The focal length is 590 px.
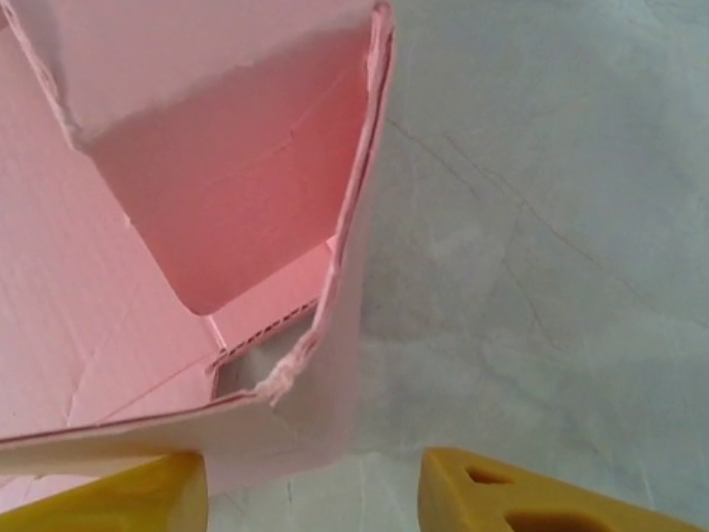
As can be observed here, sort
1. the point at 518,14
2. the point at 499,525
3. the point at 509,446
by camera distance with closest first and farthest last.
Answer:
the point at 499,525 < the point at 509,446 < the point at 518,14

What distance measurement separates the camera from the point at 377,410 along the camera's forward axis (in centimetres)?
16.3

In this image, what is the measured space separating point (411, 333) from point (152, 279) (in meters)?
0.077

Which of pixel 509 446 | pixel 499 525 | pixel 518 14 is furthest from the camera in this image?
pixel 518 14

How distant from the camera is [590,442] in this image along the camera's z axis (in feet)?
0.517

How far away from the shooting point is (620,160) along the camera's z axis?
17.3 cm

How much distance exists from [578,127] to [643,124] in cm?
1.8

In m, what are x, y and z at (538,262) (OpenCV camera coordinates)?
(0.050, -0.001, 0.168)

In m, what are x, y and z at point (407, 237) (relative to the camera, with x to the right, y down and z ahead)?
(0.015, -0.008, 0.172)

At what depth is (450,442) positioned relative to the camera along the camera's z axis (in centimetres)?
16.0

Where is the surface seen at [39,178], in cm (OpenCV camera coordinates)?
(-10.0, -2.8, 17.9)

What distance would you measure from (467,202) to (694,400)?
0.077 m

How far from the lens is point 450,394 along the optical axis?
6.40 inches

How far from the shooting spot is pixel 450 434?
0.160m

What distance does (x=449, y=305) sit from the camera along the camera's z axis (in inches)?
6.60

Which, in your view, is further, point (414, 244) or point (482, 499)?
point (414, 244)

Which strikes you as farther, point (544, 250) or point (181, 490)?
point (544, 250)

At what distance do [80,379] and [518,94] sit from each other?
0.506ft

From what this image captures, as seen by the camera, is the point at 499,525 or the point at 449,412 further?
the point at 449,412

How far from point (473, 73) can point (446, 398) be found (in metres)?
0.096

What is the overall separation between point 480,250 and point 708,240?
59 mm

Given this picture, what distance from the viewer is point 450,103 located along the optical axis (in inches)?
7.09

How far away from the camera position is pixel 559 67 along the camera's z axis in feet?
0.590
